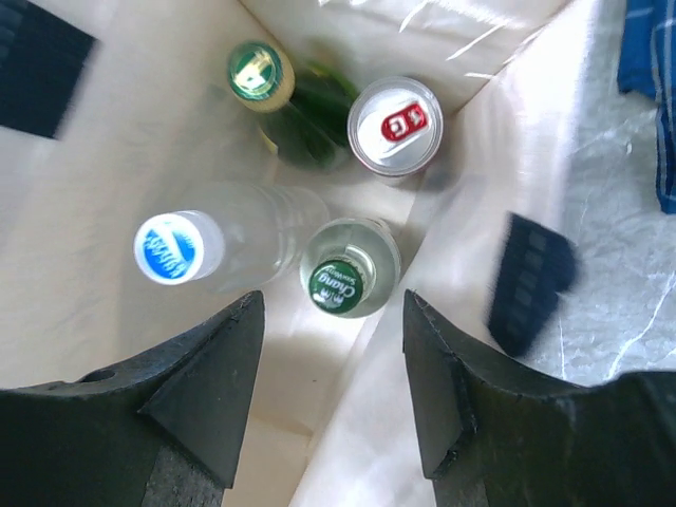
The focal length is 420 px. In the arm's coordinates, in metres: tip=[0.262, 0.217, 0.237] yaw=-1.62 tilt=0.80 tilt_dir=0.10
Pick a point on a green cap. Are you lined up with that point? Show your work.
Green cap: pixel (336, 284)
Where the gripper would land, going straight down: (354, 278)
Offset right in the image ~ -0.009 m
Offset up in the image ~ -0.002 m
Image right, in the arm's axes = (cos(yaw), sin(yaw)) = (cos(-1.62), sin(-1.62)) = (-0.049, -0.999)
Image up, in the arm's axes = (-sin(yaw), cos(yaw)) = (0.999, -0.049)
Move = offset right * image right + offset up * image up = -0.009 * (-0.049, -0.999) + (-0.002) * (0.999, -0.049) = (-0.002, 0.009) m
Goal = tip + move = (0.262, 0.217) + (-0.002, 0.009) = (0.260, 0.226) m
Length of the move = sqrt((-0.002)**2 + 0.009**2) = 0.009 m
Lined up (within 0.02 m)? 0.009 < 0.02, so yes
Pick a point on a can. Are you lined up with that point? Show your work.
Can: pixel (395, 120)
Where the gripper would land, going straight down: (354, 278)
Offset right in the image ~ 0.018 m
Offset up in the image ~ 0.082 m
Image right, in the arm's axes = (cos(yaw), sin(yaw)) = (cos(-1.62), sin(-1.62)) = (-0.049, -0.999)
Image up, in the arm's axes = (-sin(yaw), cos(yaw)) = (0.999, -0.049)
Move = offset right * image right + offset up * image up = 0.018 * (-0.049, -0.999) + 0.082 * (0.999, -0.049) = (0.081, -0.022) m
Goal = tip + move = (0.262, 0.217) + (0.081, -0.022) = (0.343, 0.195) m
Length of the move = sqrt(0.081**2 + (-0.022)**2) = 0.084 m
Lined up (within 0.02 m)? 0.084 >= 0.02, so no
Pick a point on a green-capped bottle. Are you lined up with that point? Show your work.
Green-capped bottle: pixel (301, 105)
Where the gripper would land, going straight down: (354, 278)
Offset right in the image ~ -0.031 m
Offset up in the image ~ 0.090 m
Image right, in the arm's axes = (cos(yaw), sin(yaw)) = (cos(-1.62), sin(-1.62)) = (-0.049, -0.999)
Image up, in the arm's axes = (-sin(yaw), cos(yaw)) = (0.999, -0.049)
Move = offset right * image right + offset up * image up = -0.031 * (-0.049, -0.999) + 0.090 * (0.999, -0.049) = (0.091, 0.027) m
Goal = tip + move = (0.262, 0.217) + (0.091, 0.027) = (0.353, 0.244) m
Length of the move = sqrt(0.091**2 + 0.027**2) = 0.095 m
Lined up (within 0.02 m)? 0.095 >= 0.02, so no
